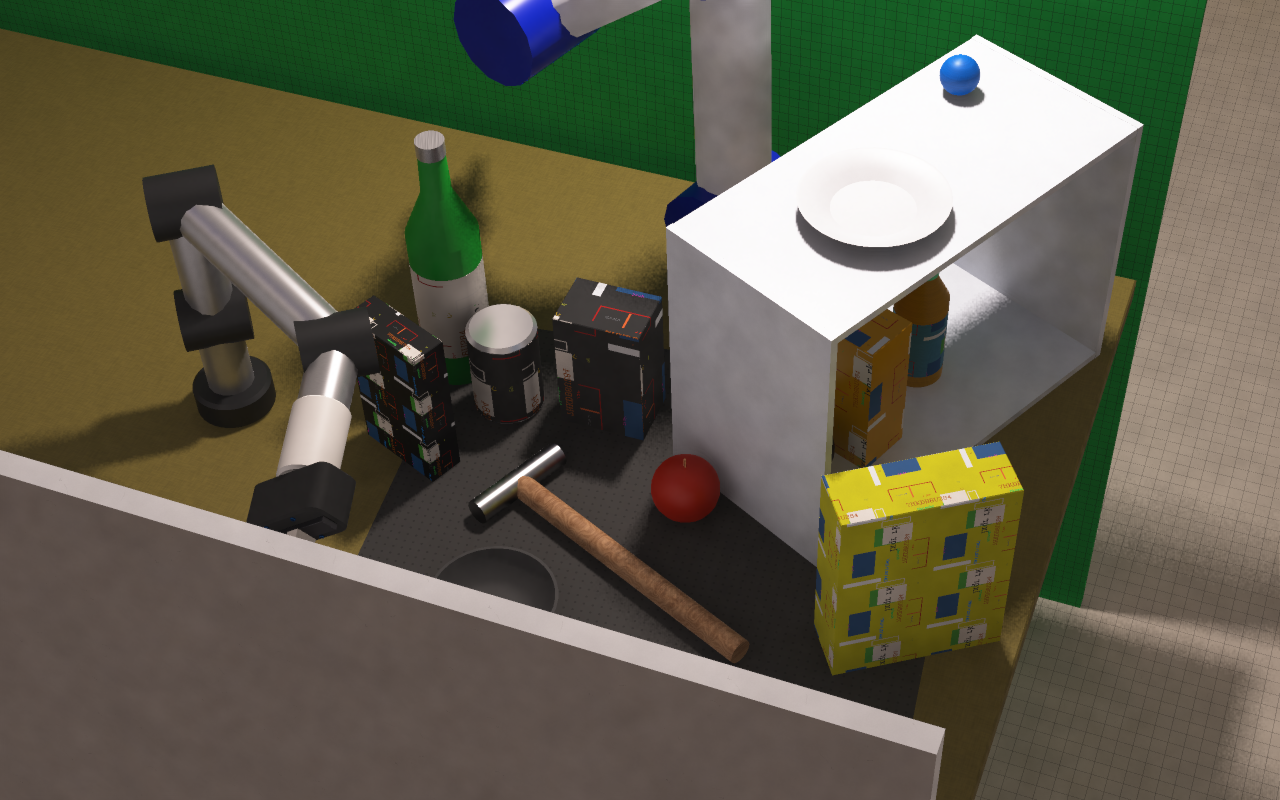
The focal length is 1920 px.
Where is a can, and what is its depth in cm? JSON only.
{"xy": [505, 363], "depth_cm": 195.3}
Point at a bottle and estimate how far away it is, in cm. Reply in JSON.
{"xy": [444, 257], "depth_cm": 193.5}
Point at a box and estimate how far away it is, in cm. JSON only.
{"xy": [915, 556], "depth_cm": 168.1}
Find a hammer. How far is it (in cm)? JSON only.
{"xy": [602, 547], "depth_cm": 186.7}
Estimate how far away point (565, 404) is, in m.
2.002
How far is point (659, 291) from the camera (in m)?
2.158
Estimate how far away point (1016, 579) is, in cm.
185.3
